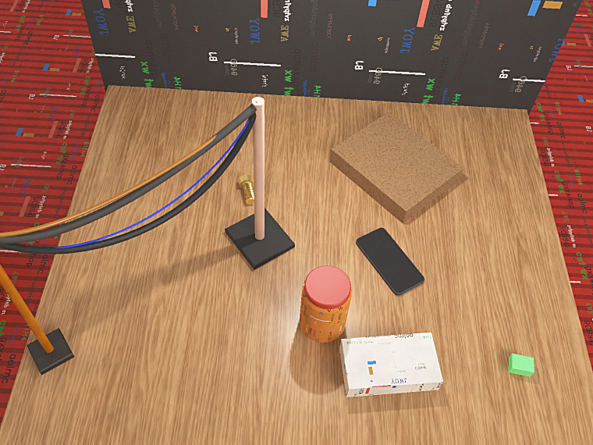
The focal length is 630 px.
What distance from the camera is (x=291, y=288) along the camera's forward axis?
1210mm

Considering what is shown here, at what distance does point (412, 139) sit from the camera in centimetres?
139.8

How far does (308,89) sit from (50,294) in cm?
74.5

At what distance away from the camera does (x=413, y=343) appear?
3.642ft

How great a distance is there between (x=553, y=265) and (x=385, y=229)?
0.346m

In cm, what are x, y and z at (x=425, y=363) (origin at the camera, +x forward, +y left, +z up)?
(108.8, -22.4, -24.5)

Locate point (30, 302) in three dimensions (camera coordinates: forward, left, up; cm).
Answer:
(184.9, 78.3, -23.5)

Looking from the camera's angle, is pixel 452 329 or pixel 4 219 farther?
pixel 4 219

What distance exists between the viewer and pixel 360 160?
135.5 cm

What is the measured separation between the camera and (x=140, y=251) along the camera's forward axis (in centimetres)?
124.6

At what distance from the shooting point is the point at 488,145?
4.779 ft

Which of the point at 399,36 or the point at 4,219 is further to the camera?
the point at 4,219

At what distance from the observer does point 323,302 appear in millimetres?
1037

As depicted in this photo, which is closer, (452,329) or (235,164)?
(452,329)

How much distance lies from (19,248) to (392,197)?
72.6cm

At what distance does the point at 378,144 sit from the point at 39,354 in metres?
0.800

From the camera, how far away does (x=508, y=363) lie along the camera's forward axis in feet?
3.727
